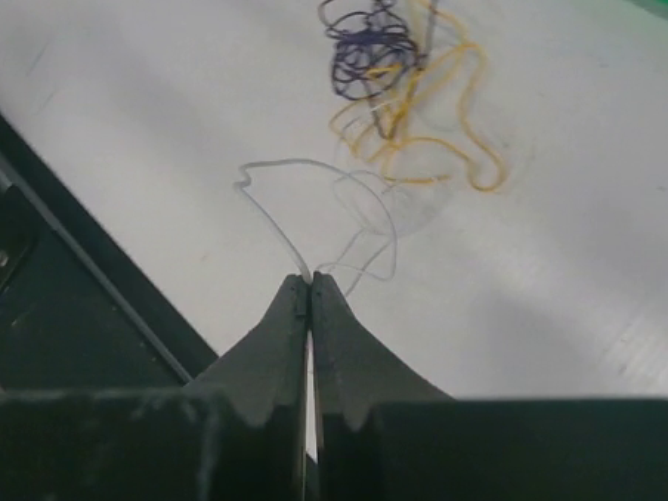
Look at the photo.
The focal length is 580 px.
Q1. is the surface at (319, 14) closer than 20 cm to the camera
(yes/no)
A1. no

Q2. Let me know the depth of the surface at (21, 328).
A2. 47.9 cm

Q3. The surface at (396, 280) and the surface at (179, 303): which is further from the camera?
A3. the surface at (179, 303)

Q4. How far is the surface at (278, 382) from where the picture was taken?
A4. 8.2 cm

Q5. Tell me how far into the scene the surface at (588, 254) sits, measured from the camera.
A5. 32.9 cm

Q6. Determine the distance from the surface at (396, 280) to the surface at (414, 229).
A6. 3.4 cm

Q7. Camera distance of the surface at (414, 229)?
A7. 36.7 cm

